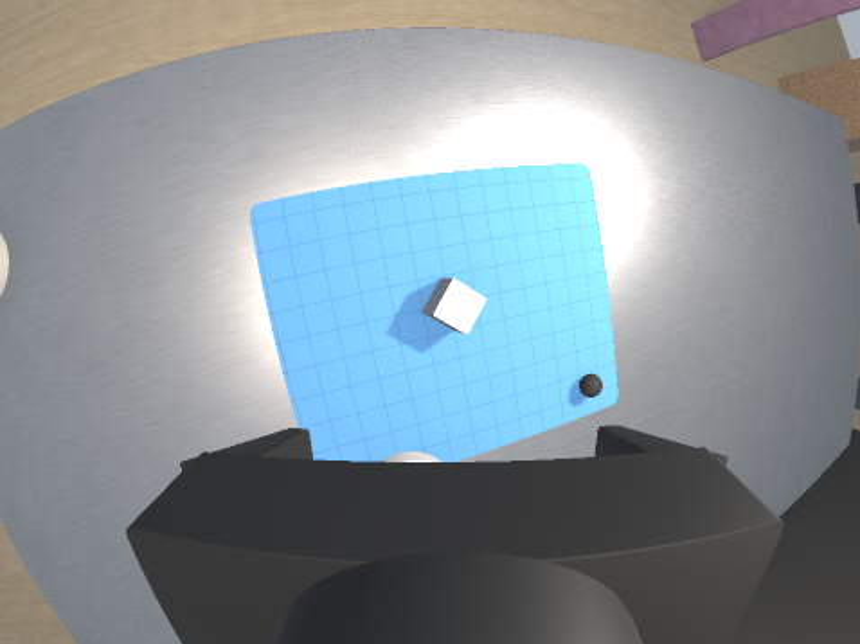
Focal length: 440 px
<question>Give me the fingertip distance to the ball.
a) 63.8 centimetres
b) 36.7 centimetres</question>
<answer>b)</answer>
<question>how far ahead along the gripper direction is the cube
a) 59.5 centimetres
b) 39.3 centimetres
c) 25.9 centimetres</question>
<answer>c)</answer>
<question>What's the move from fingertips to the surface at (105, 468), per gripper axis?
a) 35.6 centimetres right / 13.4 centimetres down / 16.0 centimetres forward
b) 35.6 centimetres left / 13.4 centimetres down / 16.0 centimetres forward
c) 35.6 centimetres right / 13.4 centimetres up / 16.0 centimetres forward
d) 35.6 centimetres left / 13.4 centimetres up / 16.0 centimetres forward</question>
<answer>b)</answer>
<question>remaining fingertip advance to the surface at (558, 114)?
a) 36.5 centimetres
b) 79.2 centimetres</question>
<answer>a)</answer>
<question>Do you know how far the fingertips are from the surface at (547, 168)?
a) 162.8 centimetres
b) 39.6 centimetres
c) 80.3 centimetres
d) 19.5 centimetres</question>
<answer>b)</answer>
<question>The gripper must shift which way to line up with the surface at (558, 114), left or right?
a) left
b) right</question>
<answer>b)</answer>
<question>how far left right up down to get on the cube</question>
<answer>0.2 centimetres right / 0.6 centimetres up.</answer>
